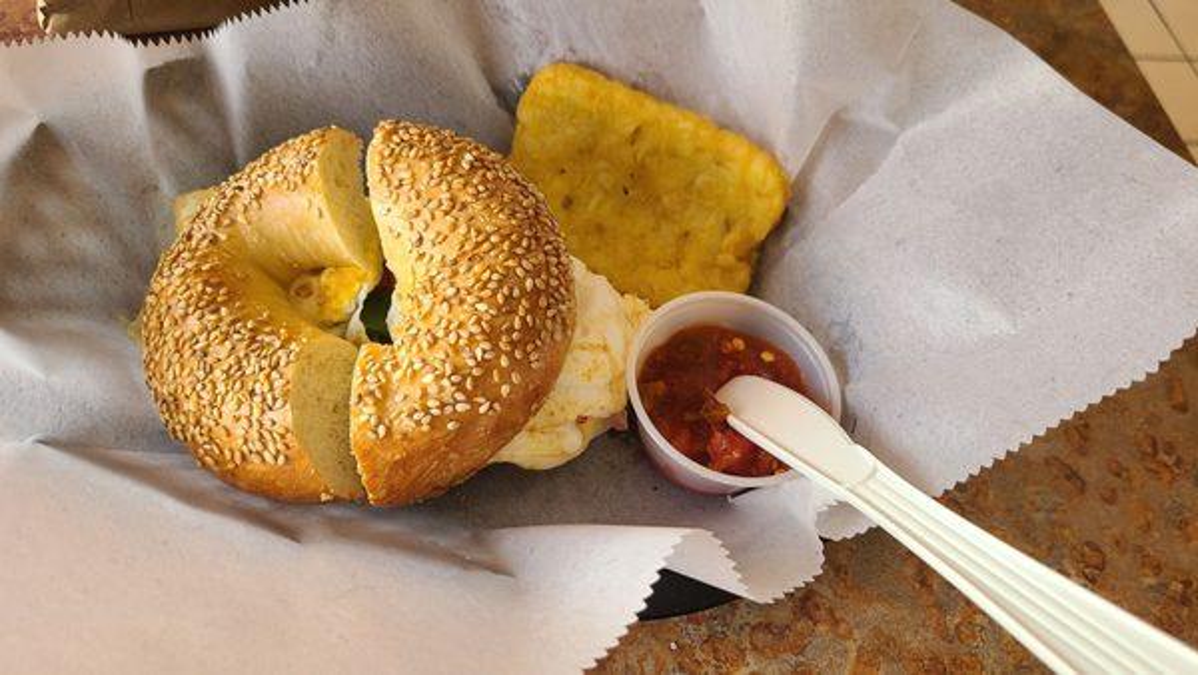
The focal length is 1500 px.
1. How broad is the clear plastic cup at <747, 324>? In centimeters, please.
Around 5.9 centimeters
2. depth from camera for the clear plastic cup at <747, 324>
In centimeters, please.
Around 42.5 centimeters
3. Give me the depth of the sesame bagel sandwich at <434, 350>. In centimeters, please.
Around 37.2 centimeters
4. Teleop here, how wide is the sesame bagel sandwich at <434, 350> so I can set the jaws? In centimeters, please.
Around 12.6 centimeters
